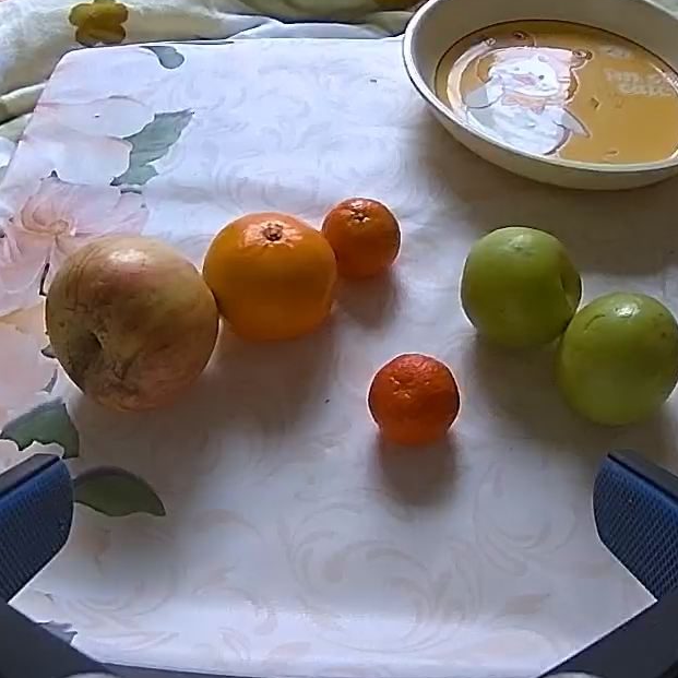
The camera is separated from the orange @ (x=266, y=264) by 13.1 inches.
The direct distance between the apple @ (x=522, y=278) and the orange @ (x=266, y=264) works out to 4.1 inches.
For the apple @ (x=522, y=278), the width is 2.0 inches.
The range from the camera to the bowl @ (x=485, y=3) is 19.6 inches.
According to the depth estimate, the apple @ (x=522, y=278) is 12.7 inches from the camera.
